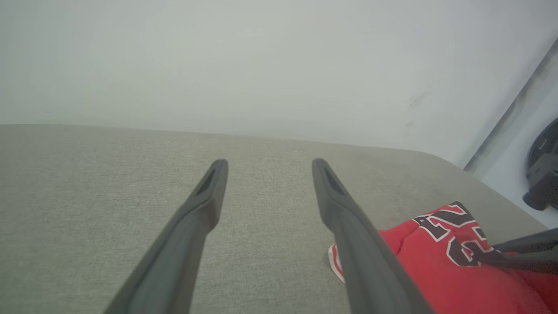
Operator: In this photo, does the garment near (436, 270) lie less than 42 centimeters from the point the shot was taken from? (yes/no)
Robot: Yes
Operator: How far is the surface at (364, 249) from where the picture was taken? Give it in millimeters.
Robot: 61 millimeters
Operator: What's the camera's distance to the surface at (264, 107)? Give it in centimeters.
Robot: 63 centimeters
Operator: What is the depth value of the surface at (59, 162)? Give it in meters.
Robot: 0.27 meters
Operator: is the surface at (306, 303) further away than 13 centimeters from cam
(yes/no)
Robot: Yes
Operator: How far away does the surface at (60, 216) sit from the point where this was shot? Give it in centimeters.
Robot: 20 centimeters
